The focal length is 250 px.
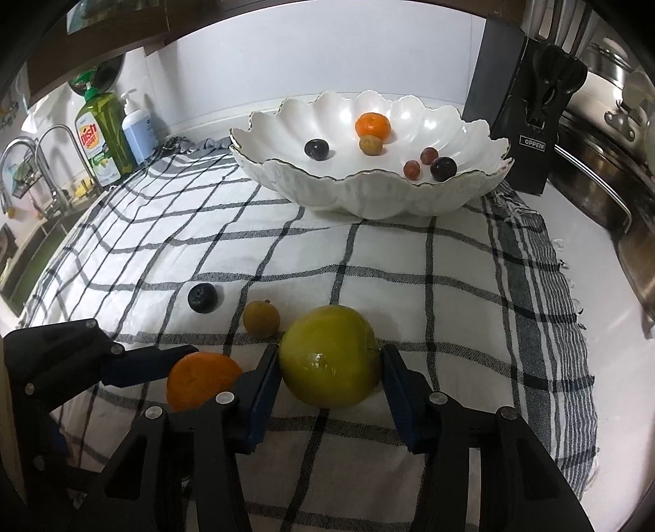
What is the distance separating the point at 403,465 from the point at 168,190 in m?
0.406

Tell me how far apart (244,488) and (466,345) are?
149 millimetres

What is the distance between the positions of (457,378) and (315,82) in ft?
1.460

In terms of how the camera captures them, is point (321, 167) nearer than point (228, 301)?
No

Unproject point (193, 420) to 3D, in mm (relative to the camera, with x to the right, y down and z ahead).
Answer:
(-46, 47, 66)

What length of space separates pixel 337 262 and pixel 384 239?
4.3 cm

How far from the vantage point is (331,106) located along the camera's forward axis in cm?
29.7

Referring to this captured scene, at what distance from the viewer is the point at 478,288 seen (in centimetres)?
15.7

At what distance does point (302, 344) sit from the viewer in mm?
101

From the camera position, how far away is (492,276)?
6.43 inches

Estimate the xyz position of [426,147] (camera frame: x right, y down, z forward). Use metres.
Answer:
(0.121, -0.171, 0.272)

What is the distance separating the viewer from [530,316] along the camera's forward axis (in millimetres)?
139

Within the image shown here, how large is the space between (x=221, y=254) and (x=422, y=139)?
0.279m

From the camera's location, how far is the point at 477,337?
13.5cm

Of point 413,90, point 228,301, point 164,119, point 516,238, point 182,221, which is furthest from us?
point 164,119

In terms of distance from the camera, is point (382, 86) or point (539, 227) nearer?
point (539, 227)

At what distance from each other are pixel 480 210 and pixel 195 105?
1.674ft

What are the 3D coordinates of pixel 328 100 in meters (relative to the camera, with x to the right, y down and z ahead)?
(-0.004, -0.259, 0.293)

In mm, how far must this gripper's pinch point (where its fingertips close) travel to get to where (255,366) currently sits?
47

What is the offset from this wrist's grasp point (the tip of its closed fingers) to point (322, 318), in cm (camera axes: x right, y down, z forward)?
(-0.5, -2.1, -2.3)

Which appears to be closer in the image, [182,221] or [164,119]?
[182,221]

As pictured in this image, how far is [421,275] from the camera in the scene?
0.168 m

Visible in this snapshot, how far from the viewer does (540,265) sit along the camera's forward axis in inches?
6.48

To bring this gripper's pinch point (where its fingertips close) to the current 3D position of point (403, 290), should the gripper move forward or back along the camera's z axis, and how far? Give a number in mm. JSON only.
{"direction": "forward", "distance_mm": 32}

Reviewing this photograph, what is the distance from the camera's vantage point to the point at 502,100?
172mm

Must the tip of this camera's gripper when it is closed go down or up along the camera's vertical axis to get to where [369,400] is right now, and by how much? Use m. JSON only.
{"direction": "down", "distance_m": 0.025}

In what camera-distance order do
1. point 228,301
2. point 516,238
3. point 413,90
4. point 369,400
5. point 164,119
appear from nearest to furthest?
point 369,400, point 228,301, point 516,238, point 413,90, point 164,119
